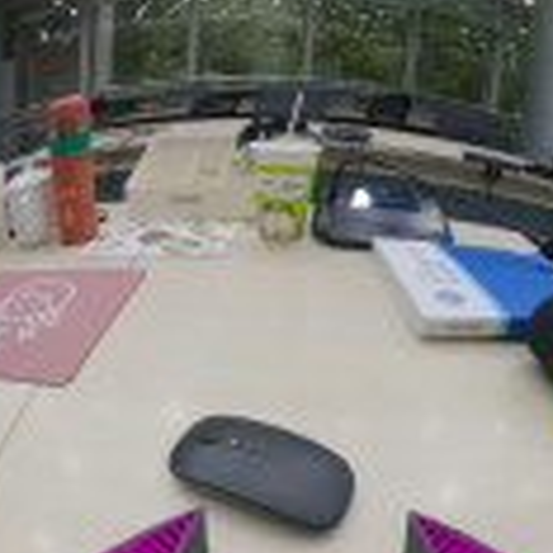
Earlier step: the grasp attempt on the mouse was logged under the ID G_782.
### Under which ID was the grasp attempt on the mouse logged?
It was logged under the ID G_782.

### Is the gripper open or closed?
The gripper is open.

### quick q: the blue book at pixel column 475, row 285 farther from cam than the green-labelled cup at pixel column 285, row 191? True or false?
False.

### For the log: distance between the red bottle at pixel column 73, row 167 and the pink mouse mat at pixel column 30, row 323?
25.6 cm.

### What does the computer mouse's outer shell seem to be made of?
It seems to be made of plastic.

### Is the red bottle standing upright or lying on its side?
Standing upright

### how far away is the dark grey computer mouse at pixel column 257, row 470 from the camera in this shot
20.9 cm.

